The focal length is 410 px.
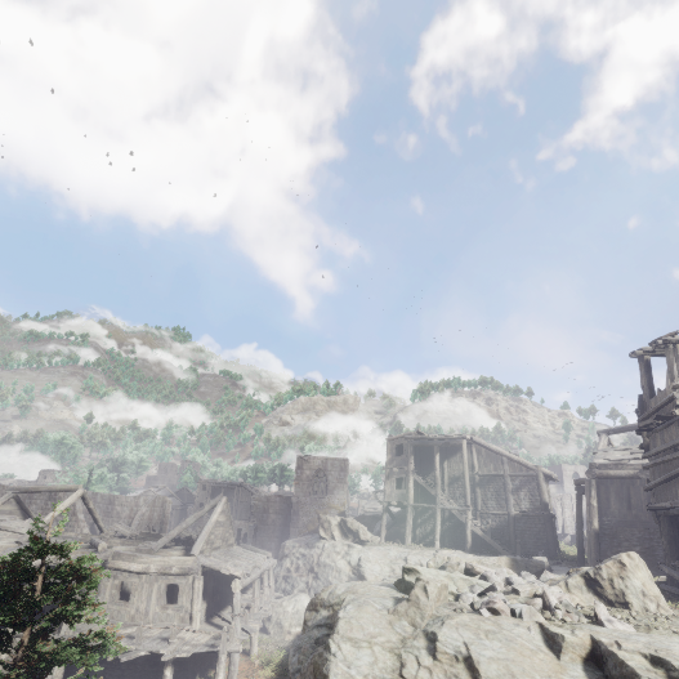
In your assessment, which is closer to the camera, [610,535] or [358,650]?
[358,650]

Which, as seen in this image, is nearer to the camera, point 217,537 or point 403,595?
point 403,595

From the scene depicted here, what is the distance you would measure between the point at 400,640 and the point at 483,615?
6.09ft

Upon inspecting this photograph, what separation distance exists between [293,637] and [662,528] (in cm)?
2126

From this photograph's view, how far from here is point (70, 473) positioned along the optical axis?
7198cm

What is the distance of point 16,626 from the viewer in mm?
10387

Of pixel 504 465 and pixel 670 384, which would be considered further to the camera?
pixel 504 465

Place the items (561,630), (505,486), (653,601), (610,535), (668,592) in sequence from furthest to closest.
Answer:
(505,486), (610,535), (668,592), (653,601), (561,630)

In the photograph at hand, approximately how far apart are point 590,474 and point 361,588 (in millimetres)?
18312

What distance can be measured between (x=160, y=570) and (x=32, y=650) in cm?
1036

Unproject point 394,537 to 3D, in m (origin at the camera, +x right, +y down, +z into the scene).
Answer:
(4.60, 16.78, 33.63)

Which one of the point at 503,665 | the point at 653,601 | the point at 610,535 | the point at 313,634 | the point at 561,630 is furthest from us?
the point at 610,535

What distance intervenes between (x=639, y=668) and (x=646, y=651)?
0.45 m

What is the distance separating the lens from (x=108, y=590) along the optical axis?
19.5m

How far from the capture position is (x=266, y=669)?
20288 mm

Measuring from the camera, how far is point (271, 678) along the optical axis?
773 inches

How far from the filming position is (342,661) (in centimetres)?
764

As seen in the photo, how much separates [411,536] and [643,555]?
17.4m

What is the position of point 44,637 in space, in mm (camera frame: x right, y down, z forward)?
(-8358, 8484, 11021)

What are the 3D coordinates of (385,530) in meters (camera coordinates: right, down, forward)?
(3.83, 16.06, 33.49)

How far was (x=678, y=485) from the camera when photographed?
13.7m

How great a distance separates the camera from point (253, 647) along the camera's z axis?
22.1m

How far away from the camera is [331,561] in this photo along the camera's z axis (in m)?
28.7
